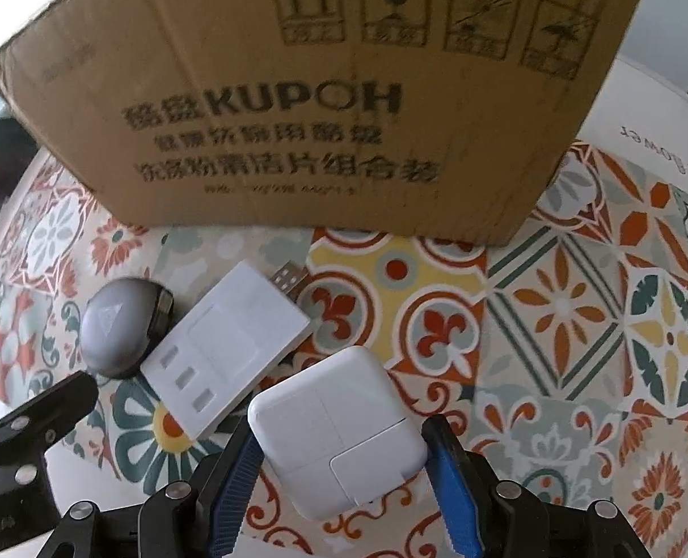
Input: How much distance separates the camera from the surface at <83, 292>?
Output: It's about 7.3 inches away.
Input: Say whether the surface at <185, 488> is located less than 2 inches from the camera that shot this. Answer yes or no.
Output: no
Input: Tell me if the surface at <244, 111> is farther away than the surface at <484, 204>. Answer yes or no.
Output: no
Input: The surface at <472, 497> — depth?
Output: About 2.5 inches from the camera.
Input: Can you tell how far the surface at <100, 152> is from the camera?
Output: Depth: 5.0 inches.
Input: What's the straight distance from the surface at <218, 103> over to the surface at <484, 204>?
Output: They're about 4.3 inches apart.
Input: Depth estimate for the surface at <218, 103>, please.
Output: Depth: 4.2 inches.
